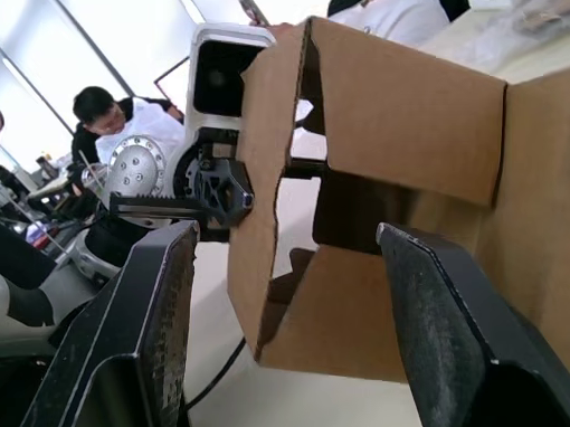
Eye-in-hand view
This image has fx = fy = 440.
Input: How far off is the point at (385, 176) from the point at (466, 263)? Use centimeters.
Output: 4.0 cm.
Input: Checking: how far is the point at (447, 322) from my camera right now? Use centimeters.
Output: 6.8 cm.
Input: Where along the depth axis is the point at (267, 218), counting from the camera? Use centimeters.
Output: 11.1 cm.
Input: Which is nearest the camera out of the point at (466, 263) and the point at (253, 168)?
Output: The point at (466, 263).
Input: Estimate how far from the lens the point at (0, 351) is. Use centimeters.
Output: 32.4 cm.
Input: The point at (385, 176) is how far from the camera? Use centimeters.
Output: 11.1 cm.
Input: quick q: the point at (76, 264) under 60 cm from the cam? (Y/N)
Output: Y.
